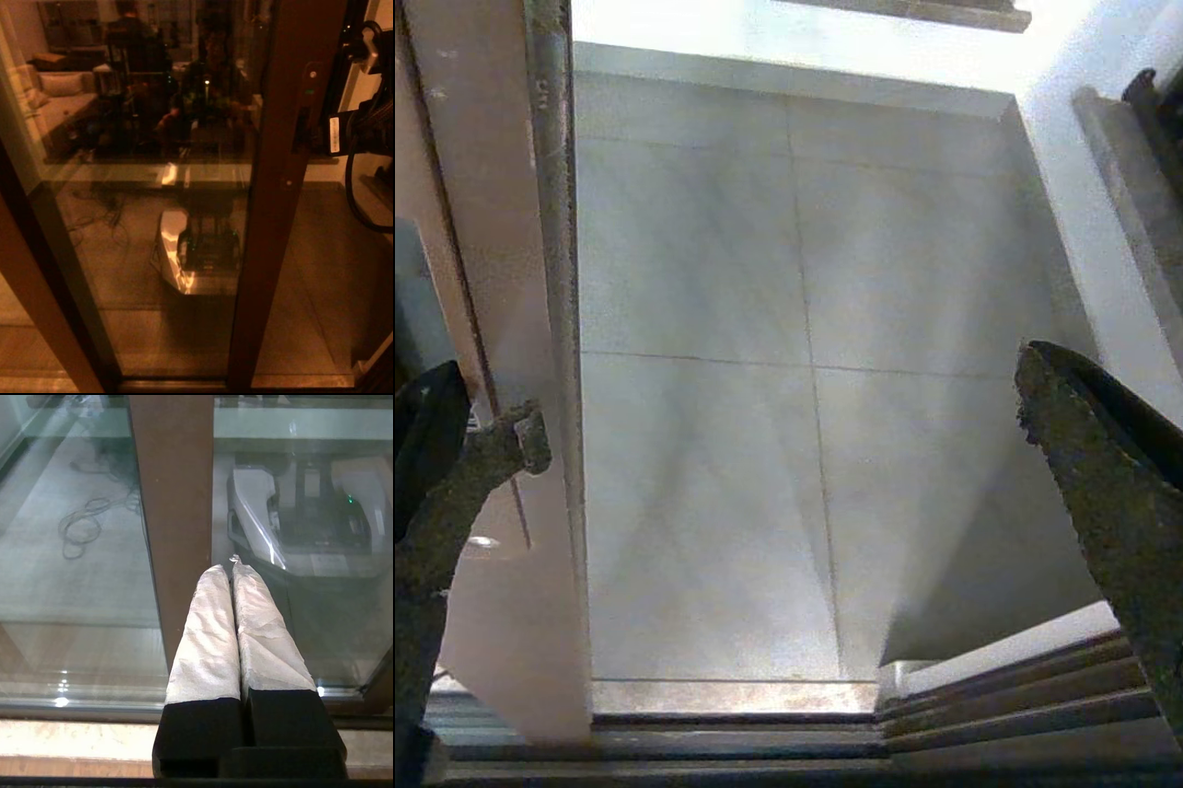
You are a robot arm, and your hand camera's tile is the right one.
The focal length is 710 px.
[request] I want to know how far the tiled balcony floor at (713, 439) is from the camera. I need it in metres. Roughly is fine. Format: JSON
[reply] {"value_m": 1.31}
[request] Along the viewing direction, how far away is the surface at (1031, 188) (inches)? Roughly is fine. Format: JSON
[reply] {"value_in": 69}
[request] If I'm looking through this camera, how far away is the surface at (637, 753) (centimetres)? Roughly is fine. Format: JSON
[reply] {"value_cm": 102}
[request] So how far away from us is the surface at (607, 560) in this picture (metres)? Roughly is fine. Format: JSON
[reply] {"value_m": 1.17}
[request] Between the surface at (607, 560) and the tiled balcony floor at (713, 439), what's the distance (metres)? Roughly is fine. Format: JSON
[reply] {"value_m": 0.29}
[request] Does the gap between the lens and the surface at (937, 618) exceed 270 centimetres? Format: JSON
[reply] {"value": false}
